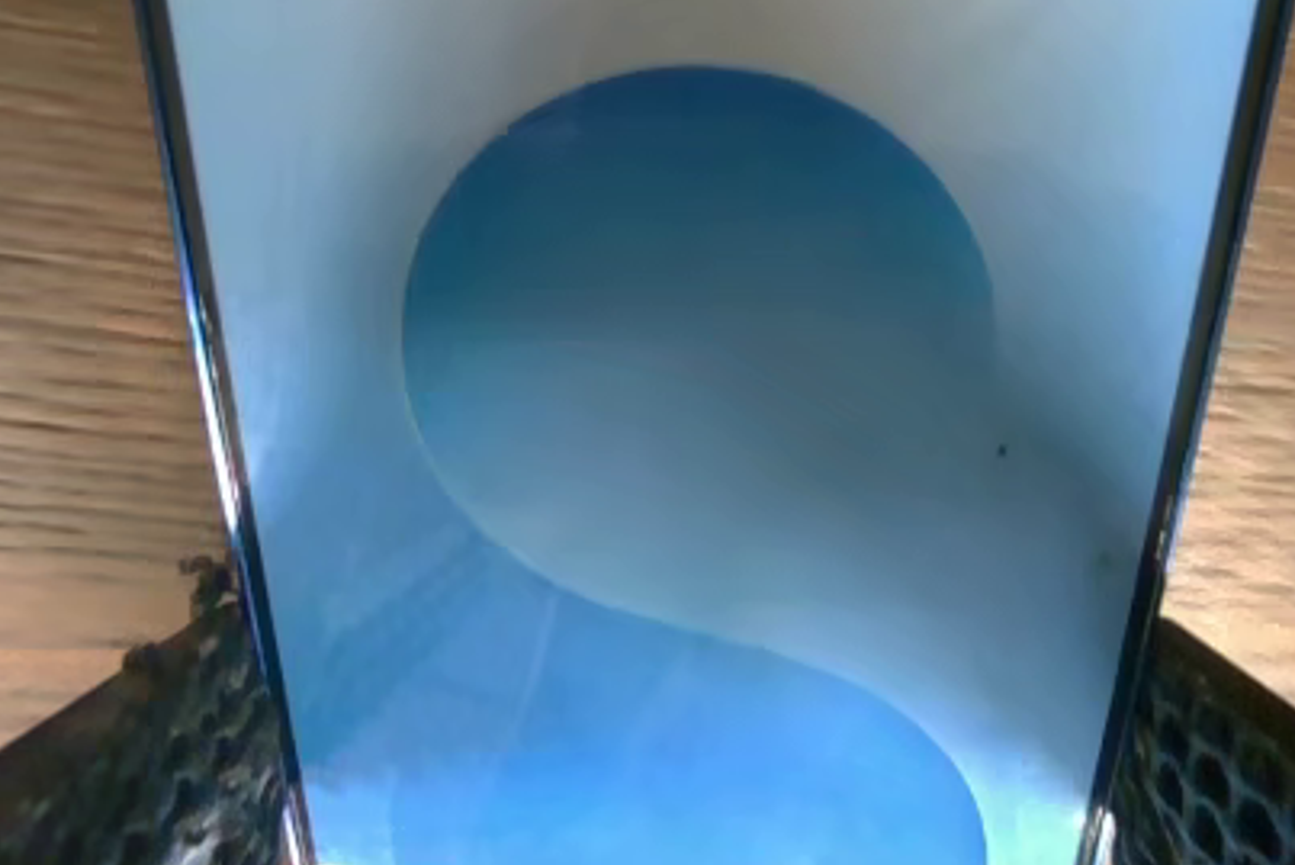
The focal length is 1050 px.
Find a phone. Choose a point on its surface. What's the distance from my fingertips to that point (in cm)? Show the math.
Where the fingertips would meet: at (707, 674), depth ~ 9.5 cm
Phone: at (718, 46), depth ~ 7.3 cm
Ahead = object depth - fingertip depth = 7.3 - 9.5 = -2.2 cm
Right of the fingertips ~ 0.1 cm
Down from the fingertips ~ -5.2 cm
Distance = sqrt(ahead**2 + right**2 + down**2) = sqrt((-2.2)**2 + 0.1**2 + (-5.2)**2) = 5.6 cm
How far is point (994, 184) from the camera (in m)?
0.076
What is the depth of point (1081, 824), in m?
0.095
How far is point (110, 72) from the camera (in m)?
0.080
